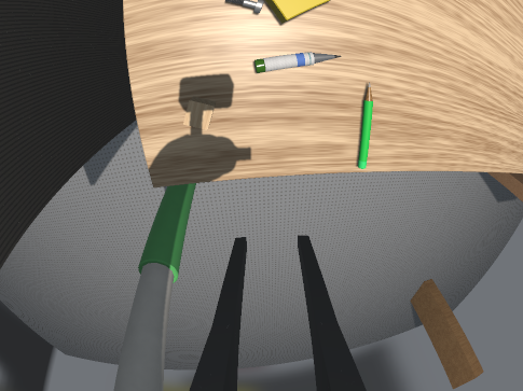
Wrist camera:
### The bolt at (x=246, y=2) is to the right of the end effector, true?
A. No B. Yes
A. No

### left or right to line up w/ the cube at (x=200, y=112)?
A. left B. right
A. left

### L/R offset to the marker at (x=366, y=128) from the tips?
A. left by 15.0 cm B. right by 15.0 cm
B. right by 15.0 cm

